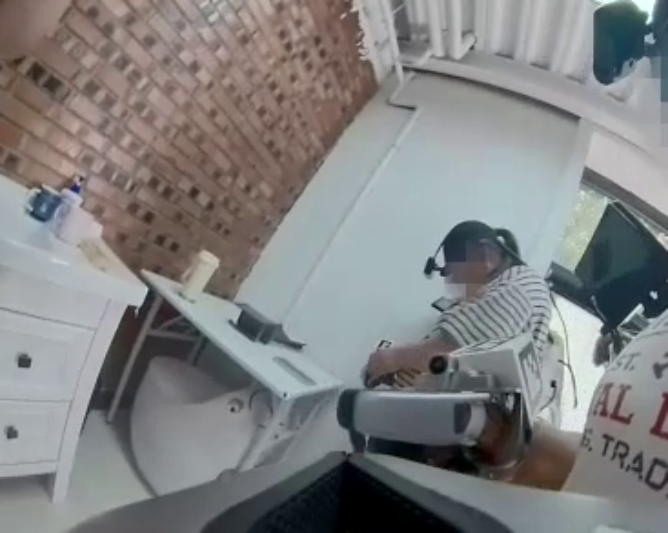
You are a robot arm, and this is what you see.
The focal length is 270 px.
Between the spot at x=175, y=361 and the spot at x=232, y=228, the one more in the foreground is the spot at x=175, y=361.
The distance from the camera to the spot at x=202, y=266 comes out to 3.3ft.
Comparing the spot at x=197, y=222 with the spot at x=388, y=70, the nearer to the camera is the spot at x=197, y=222.
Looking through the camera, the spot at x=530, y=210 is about 4.2ft away.
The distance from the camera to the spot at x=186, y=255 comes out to 4.2ft.
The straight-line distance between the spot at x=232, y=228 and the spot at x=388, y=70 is 5.6ft.
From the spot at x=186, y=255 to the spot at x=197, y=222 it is 0.6ft.
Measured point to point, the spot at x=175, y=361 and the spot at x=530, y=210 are 6.5ft apart.
